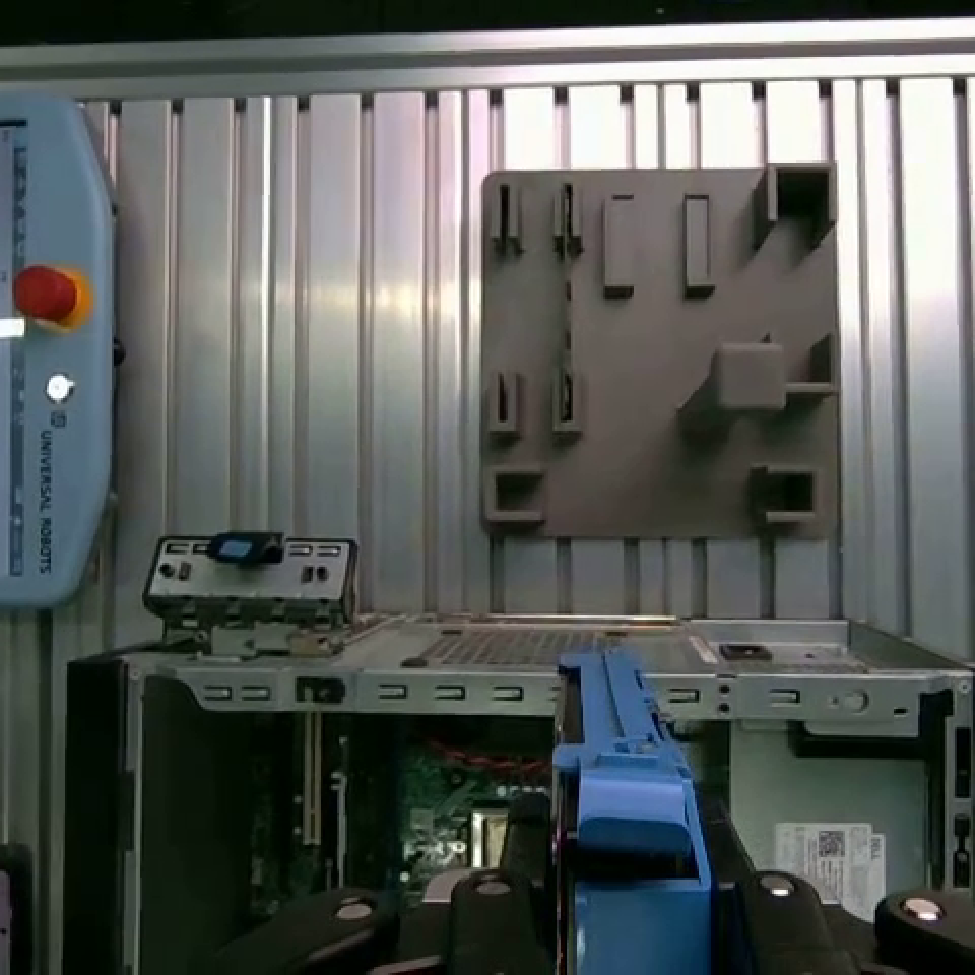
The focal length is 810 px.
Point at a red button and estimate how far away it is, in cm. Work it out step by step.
Pixel: (45, 295)
Endpoints: (45, 267), (45, 319)
Apparent size = 319 - 267 = 52 px
Real size ≈ 2.8 cm
Distance from the camera = focal length * real size / apparent size = 810 * 2.8 / 52 = 43.6 cm
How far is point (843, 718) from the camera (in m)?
0.298
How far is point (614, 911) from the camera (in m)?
0.114
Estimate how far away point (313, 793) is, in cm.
44.7
